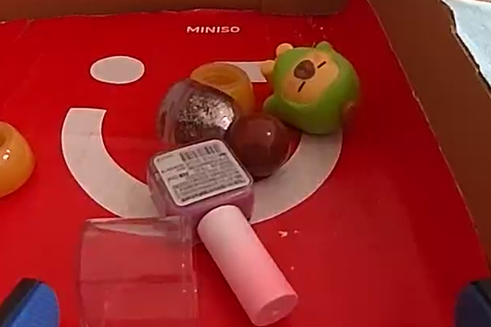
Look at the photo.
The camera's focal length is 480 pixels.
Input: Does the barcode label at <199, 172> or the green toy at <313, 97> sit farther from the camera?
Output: green toy
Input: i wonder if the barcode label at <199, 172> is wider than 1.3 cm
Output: yes
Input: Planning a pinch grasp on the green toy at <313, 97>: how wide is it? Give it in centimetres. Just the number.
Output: 4.0
